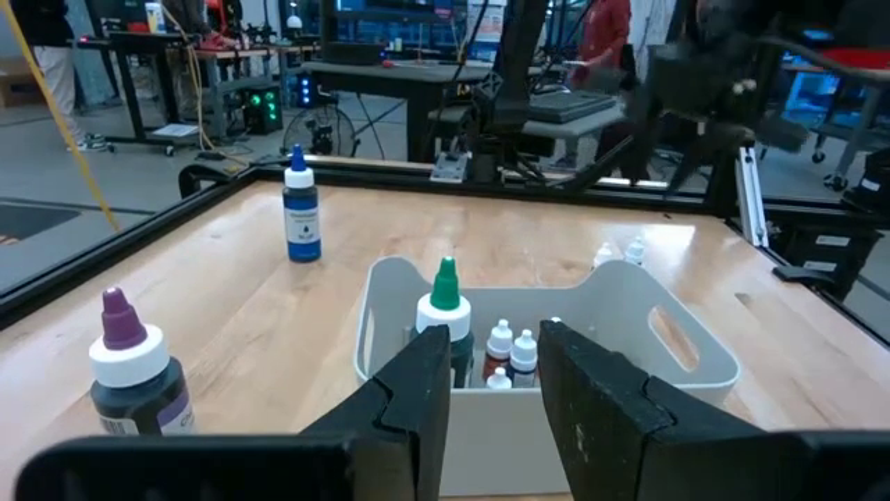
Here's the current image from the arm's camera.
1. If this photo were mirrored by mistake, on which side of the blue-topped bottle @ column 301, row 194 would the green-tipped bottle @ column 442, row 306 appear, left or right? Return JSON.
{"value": "left"}
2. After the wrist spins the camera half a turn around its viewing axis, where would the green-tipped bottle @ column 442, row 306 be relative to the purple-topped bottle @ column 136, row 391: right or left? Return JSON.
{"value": "left"}
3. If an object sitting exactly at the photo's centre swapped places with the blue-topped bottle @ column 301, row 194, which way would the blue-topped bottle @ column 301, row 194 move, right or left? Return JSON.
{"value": "right"}
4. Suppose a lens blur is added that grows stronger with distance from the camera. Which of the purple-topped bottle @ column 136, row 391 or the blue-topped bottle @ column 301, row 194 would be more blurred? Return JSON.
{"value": "the blue-topped bottle"}
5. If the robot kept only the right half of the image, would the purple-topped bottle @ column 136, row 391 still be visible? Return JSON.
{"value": "no"}
